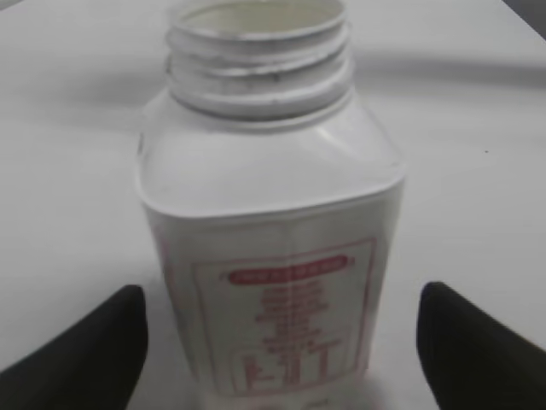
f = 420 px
depth of pixel (522, 266):
175 millimeters
range to pixel (51, 382):
74 millimeters
direct distance pixel (522, 266)–pixel (495, 132):
104 millimeters
pixel (379, 376) depth from viewpoint:
133 millimeters
